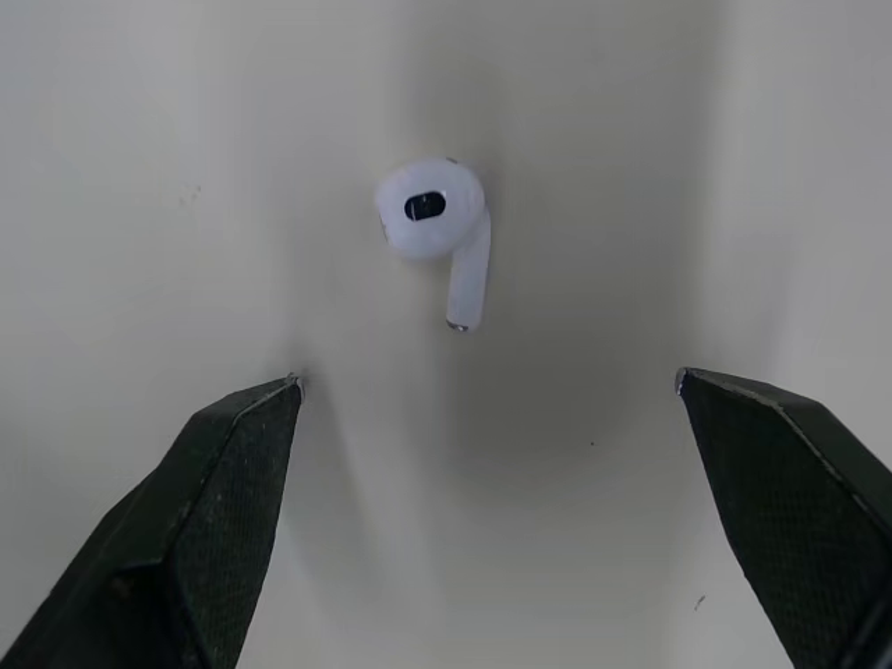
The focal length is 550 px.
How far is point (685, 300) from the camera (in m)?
0.107
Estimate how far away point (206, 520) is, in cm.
6.4
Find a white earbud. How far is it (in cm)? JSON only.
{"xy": [432, 201], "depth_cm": 9.3}
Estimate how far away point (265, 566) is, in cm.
8.4
